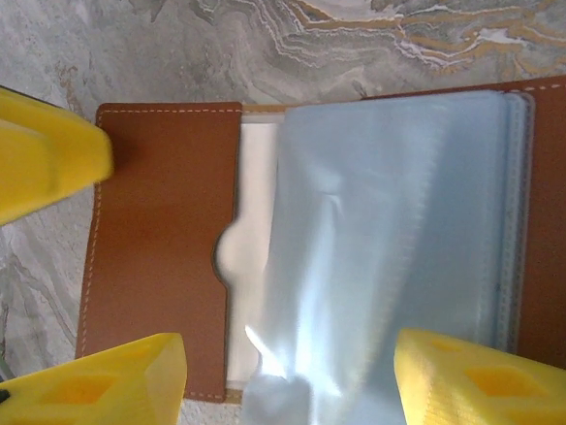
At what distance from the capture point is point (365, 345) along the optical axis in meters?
0.103

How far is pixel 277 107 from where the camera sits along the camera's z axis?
0.134 metres

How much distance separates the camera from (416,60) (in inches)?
4.16

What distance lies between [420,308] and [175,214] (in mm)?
85

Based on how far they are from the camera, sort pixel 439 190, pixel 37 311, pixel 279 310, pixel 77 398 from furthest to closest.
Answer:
pixel 37 311 > pixel 279 310 > pixel 439 190 > pixel 77 398

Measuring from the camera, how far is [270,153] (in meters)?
0.126

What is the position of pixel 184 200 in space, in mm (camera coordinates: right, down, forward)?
(-34, -4, 133)

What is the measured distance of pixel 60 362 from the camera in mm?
234

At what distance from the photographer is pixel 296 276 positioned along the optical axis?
11.7 cm

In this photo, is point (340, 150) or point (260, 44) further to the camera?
point (260, 44)

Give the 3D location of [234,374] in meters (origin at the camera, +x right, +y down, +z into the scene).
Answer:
(-0.017, 0.056, 0.133)

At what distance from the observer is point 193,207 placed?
132 mm

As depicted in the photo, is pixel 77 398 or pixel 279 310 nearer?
pixel 77 398

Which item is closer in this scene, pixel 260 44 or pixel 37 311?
pixel 260 44

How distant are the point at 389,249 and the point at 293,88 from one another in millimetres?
65

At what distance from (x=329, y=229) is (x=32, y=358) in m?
0.252

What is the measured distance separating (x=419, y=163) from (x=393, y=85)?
0.091 ft

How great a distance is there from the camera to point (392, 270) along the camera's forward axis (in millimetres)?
100

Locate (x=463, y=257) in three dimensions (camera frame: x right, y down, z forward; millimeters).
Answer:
(44, 11, 92)

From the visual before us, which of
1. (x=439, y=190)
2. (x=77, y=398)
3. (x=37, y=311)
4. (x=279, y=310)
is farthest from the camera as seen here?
(x=37, y=311)

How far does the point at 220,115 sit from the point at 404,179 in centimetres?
6.6

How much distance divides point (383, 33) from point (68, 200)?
198 mm

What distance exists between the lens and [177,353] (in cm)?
9.0
